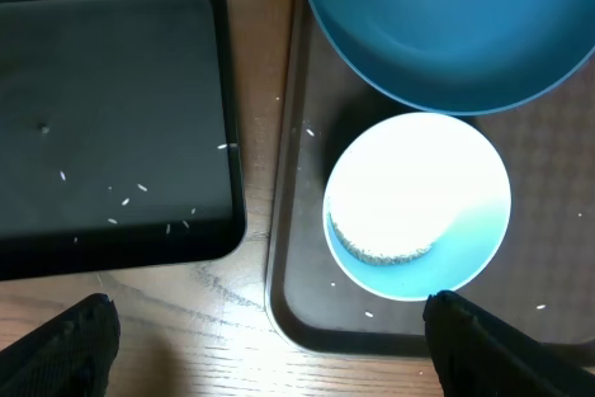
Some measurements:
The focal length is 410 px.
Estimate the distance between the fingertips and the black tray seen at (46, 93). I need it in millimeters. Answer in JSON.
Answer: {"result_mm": 254}
